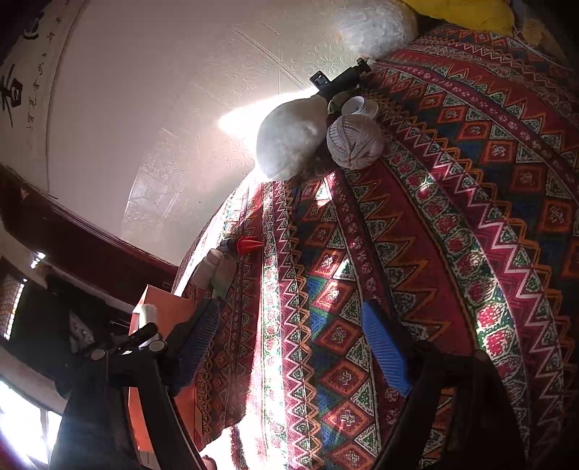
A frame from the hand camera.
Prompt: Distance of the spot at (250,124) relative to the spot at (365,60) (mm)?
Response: 344

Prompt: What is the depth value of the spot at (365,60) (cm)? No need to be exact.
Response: 35

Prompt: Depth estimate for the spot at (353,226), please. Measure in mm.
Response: 218

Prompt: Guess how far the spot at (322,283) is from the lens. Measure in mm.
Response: 221

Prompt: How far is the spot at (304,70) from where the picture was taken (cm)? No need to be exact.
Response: 43

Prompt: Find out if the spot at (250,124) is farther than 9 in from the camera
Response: yes

